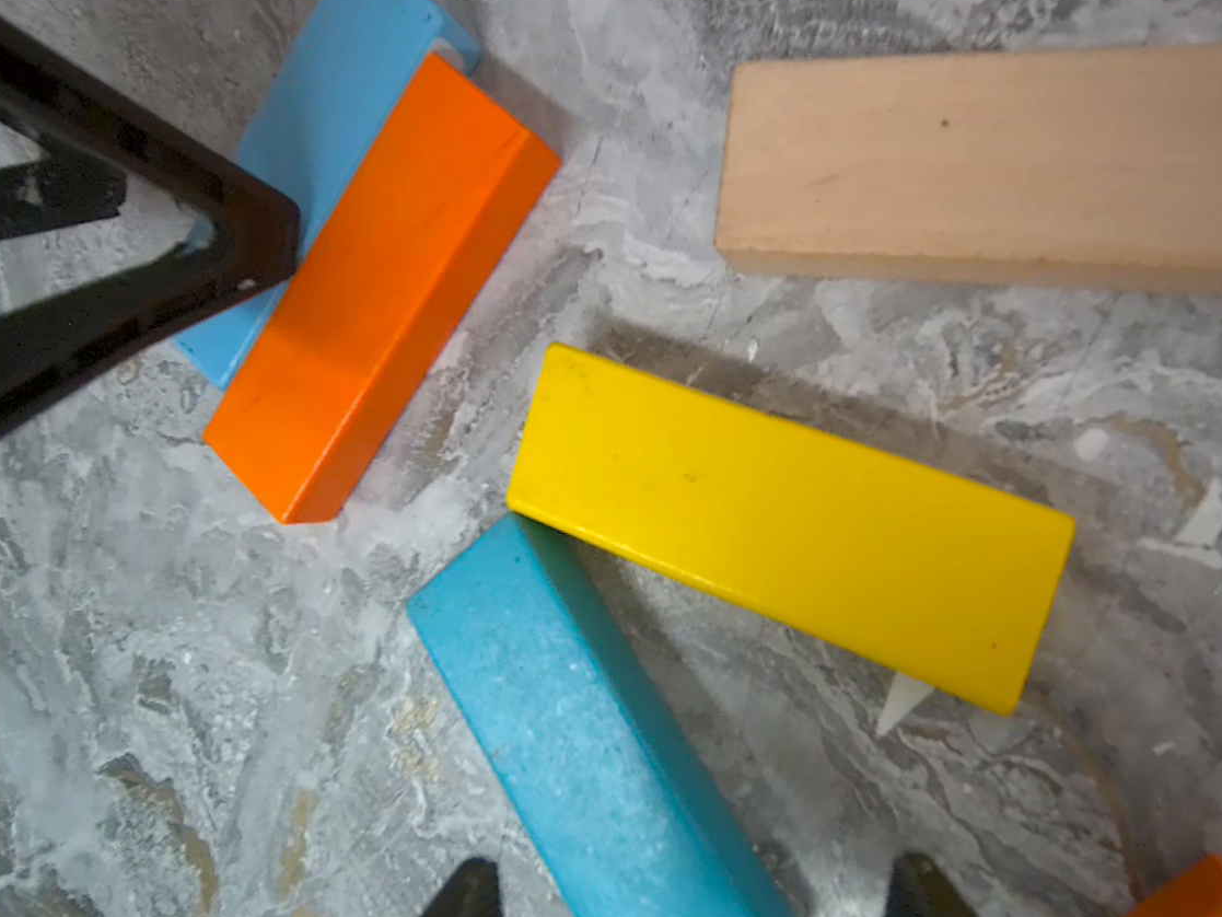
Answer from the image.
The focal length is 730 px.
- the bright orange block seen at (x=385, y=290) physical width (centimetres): 3
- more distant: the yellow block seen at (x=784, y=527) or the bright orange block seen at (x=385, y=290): bright orange block
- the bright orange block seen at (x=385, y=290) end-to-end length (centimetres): 9
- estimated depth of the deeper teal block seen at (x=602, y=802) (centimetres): 13
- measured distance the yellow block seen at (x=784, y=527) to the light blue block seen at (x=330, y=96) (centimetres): 12
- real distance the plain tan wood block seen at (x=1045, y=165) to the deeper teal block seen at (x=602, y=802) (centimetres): 12
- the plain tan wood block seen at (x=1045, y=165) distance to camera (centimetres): 11
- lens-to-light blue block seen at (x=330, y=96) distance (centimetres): 15
